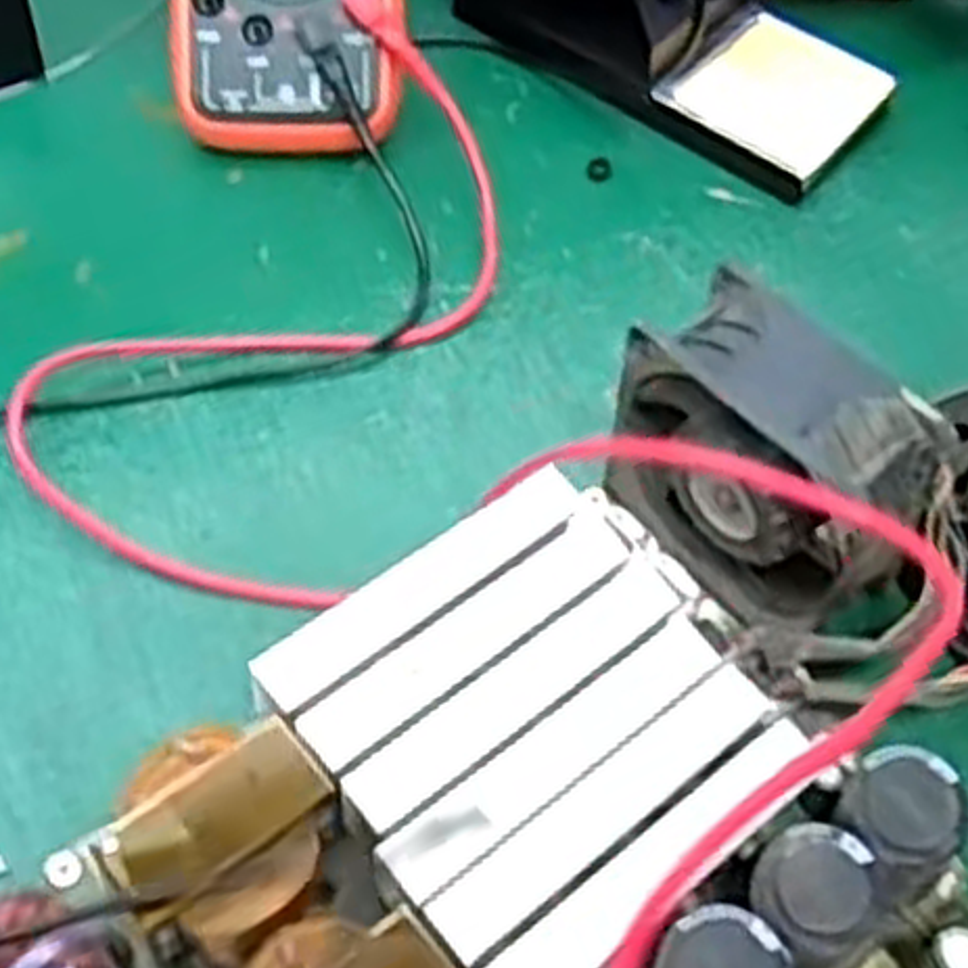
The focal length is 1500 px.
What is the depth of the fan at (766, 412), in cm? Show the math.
Edges: (623, 358), (914, 576)
True span ≈ 9.9 cm
Span in the image = √((914 − 623)² + (576 − 358)²) = 364 px
Depth = focal length × true span / span in the image = 1500 × 9.9 / 364 = 40.8 cm
